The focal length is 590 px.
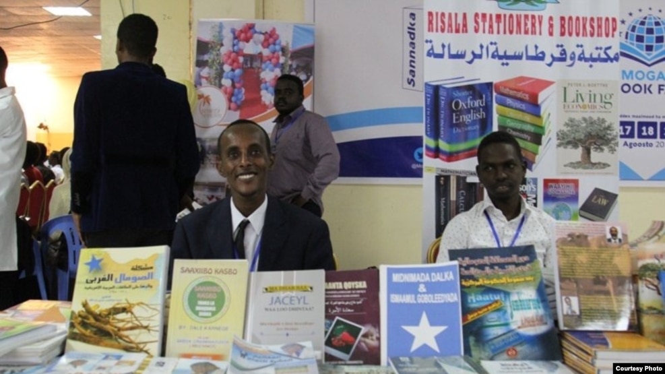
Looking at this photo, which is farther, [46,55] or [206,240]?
[46,55]

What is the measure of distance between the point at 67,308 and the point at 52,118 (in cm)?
1368

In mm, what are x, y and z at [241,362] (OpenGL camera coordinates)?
(-199, -385, -1281)

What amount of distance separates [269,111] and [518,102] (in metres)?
1.60

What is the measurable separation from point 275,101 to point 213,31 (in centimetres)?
64

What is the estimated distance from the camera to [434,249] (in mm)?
2773

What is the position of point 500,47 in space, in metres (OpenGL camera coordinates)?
(0.87, 0.73, -3.04)

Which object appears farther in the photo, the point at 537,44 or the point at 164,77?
the point at 537,44

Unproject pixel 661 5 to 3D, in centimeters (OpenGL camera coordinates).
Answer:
(225, 124, -400)

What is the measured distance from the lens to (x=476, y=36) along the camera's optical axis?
3.02m

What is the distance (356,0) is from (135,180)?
91.6 inches

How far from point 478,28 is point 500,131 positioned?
2.12ft

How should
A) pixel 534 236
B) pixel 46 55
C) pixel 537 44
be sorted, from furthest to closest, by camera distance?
pixel 46 55, pixel 537 44, pixel 534 236

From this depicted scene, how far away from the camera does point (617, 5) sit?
3.05 metres

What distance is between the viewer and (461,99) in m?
3.00

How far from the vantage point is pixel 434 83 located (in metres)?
2.99

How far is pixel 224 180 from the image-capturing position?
3.75 meters

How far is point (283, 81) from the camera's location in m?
3.65

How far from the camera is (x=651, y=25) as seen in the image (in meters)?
3.99

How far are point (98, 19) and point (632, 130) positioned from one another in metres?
7.20

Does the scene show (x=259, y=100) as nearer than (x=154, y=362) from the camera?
No

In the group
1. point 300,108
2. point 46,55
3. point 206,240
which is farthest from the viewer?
point 46,55

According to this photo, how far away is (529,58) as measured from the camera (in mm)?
3057
